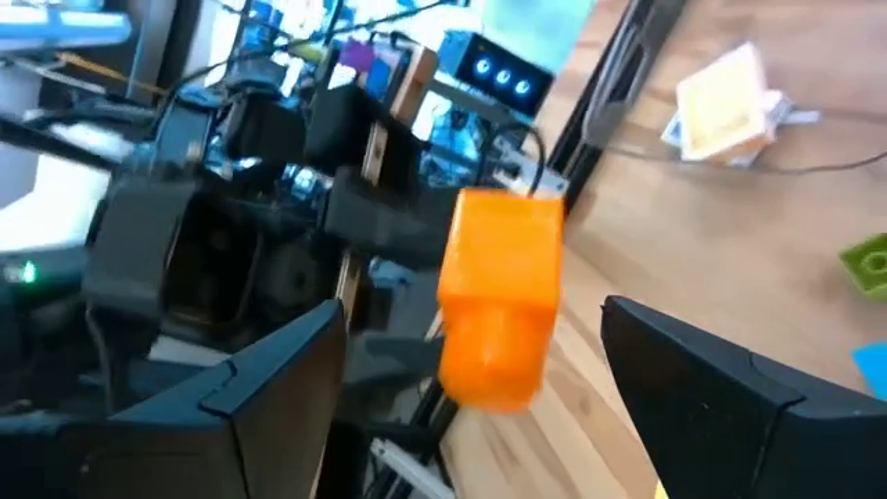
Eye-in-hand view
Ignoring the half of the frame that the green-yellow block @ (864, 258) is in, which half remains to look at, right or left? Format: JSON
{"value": "left"}
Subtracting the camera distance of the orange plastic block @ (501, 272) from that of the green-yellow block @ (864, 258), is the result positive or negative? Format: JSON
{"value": "positive"}
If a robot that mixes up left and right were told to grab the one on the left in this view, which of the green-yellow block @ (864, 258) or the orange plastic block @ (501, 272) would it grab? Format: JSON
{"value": "the green-yellow block"}
